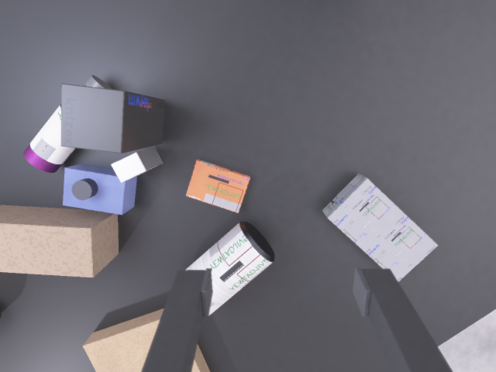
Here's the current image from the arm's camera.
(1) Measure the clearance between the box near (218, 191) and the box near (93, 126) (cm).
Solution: 5
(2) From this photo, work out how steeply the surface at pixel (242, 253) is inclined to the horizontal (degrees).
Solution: 14
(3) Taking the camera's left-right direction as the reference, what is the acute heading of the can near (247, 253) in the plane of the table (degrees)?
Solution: 42
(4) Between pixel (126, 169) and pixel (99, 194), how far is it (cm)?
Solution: 7
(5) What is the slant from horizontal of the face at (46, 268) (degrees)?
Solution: 0
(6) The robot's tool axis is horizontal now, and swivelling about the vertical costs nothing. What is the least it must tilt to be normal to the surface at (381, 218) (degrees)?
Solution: 90
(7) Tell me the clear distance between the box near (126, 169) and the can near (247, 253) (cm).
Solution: 12
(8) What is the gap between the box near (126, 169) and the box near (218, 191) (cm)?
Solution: 4
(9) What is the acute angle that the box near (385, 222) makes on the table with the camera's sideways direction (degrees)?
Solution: 42
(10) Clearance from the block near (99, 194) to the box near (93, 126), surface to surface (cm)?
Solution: 4
